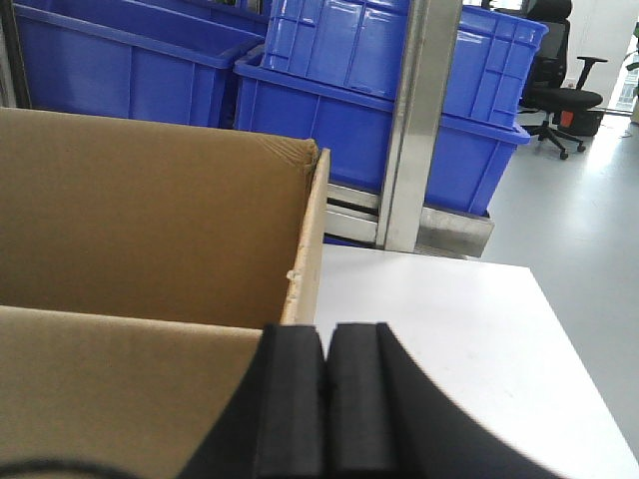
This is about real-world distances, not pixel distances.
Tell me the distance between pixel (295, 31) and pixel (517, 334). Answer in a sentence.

The real-world distance between pixel (295, 31) and pixel (517, 334) is approximately 20.4 inches.

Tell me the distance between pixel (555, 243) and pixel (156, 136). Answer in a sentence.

The real-world distance between pixel (555, 243) and pixel (156, 136) is approximately 110.2 inches.

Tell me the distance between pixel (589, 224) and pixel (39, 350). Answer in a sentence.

The real-world distance between pixel (589, 224) and pixel (39, 350) is approximately 133.0 inches.

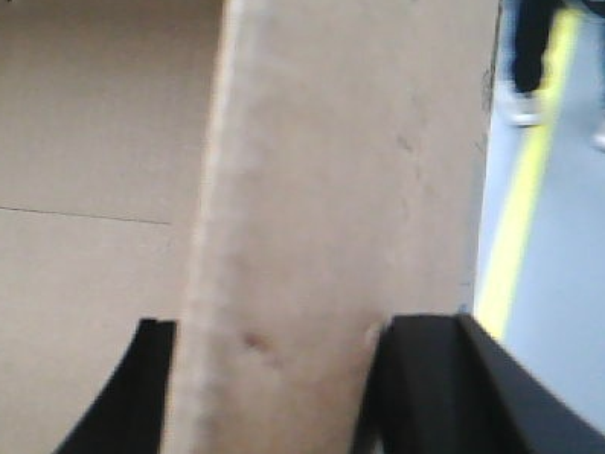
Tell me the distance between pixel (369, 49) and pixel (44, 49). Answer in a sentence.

The real-world distance between pixel (369, 49) and pixel (44, 49) is approximately 12.6 inches.

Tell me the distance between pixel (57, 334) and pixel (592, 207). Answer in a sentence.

The real-world distance between pixel (57, 334) and pixel (592, 207) is approximately 57.5 inches.

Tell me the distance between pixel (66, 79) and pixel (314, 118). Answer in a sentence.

The real-world distance between pixel (66, 79) and pixel (314, 118) is approximately 12.6 inches.

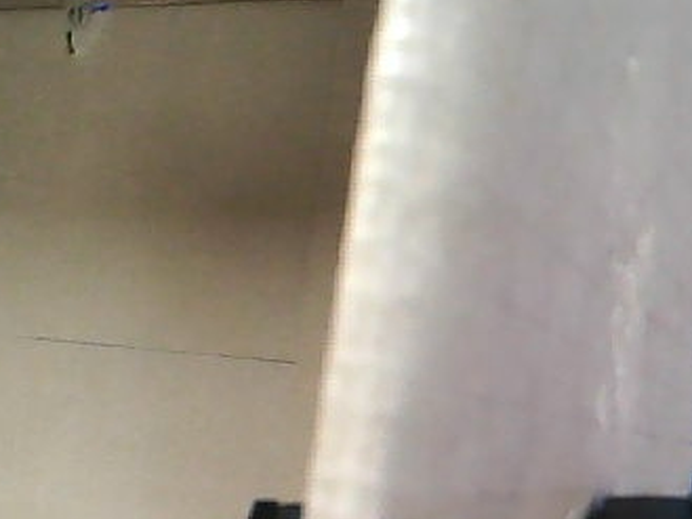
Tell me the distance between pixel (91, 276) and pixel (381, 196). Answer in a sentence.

The real-world distance between pixel (91, 276) and pixel (381, 196) is approximately 13.5 inches.

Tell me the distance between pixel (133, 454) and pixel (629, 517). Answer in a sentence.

The real-world distance between pixel (133, 454) and pixel (629, 517) is approximately 11.7 inches.

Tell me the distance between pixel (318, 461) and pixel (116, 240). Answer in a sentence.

The real-world distance between pixel (318, 461) and pixel (116, 240) is approximately 13.4 inches.

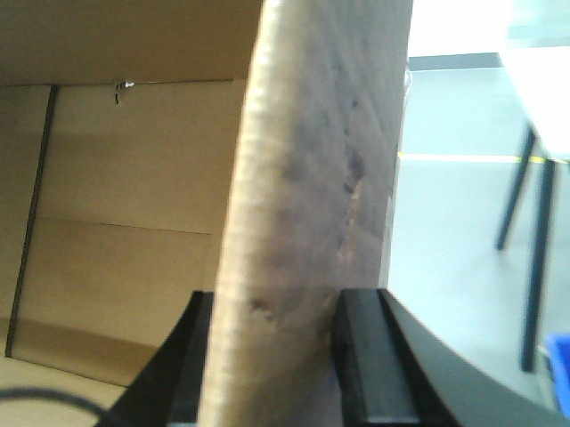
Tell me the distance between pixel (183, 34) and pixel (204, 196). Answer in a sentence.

The real-world distance between pixel (183, 34) and pixel (204, 196) is approximately 5.1 inches.

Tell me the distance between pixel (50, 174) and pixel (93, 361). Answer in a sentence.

The real-world distance between pixel (50, 174) and pixel (93, 361) is approximately 7.2 inches.

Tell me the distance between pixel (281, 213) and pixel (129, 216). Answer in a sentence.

The real-world distance between pixel (281, 213) and pixel (129, 216) is approximately 13.6 inches.

